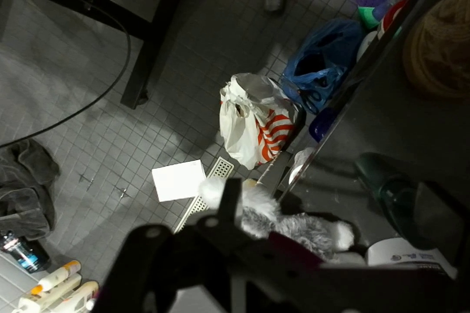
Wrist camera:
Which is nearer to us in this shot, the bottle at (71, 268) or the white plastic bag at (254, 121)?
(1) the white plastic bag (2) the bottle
(1)
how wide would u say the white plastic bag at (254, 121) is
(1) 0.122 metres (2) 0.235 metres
(2)
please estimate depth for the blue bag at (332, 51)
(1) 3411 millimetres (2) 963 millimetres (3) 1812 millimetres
(2)
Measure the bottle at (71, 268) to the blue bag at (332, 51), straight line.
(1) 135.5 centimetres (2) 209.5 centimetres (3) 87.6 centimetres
(1)
